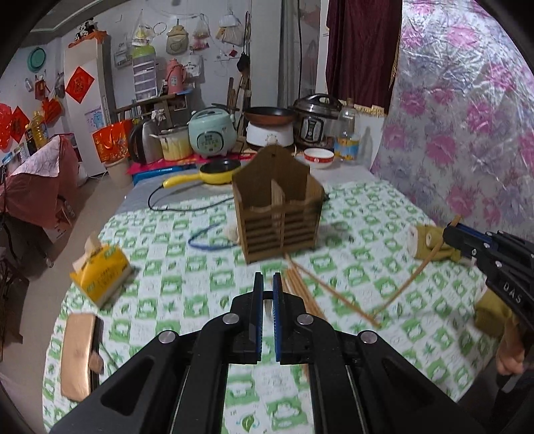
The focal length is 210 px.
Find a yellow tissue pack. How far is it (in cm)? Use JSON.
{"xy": [104, 267], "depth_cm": 27.8}
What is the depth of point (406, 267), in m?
0.351
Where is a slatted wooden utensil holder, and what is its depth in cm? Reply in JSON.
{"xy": [277, 195], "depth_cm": 33.8}
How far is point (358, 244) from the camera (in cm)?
41.0
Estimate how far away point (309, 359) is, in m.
0.061
